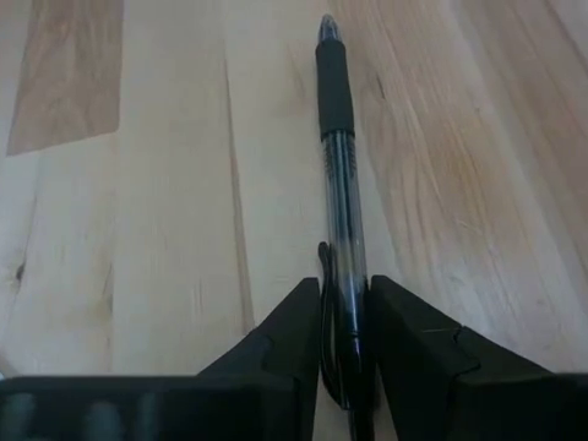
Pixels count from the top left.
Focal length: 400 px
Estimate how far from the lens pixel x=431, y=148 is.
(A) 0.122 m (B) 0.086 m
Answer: A
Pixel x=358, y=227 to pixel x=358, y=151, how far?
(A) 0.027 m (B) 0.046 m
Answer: A
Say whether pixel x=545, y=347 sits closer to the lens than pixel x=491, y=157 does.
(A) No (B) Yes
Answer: B
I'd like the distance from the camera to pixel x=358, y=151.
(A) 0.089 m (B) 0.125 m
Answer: B
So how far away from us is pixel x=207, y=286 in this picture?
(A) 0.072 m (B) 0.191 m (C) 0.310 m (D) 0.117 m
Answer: D
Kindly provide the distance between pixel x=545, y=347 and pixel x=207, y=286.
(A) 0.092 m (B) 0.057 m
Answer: A
